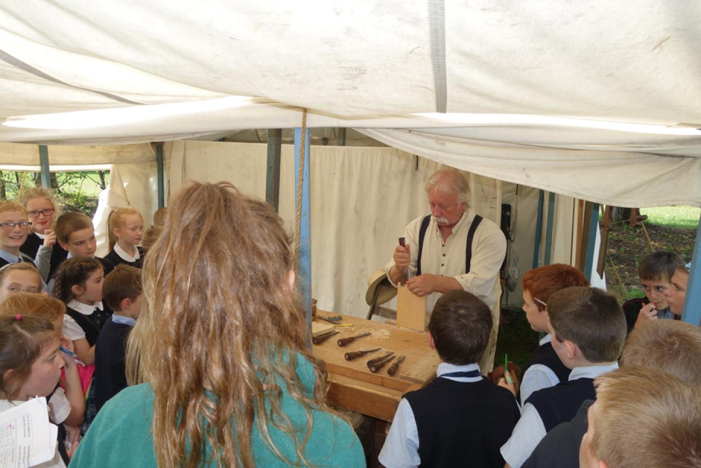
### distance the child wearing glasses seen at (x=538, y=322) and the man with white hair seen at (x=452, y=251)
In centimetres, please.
98

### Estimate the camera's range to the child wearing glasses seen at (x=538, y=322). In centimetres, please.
248

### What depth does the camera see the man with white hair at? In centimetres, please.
341

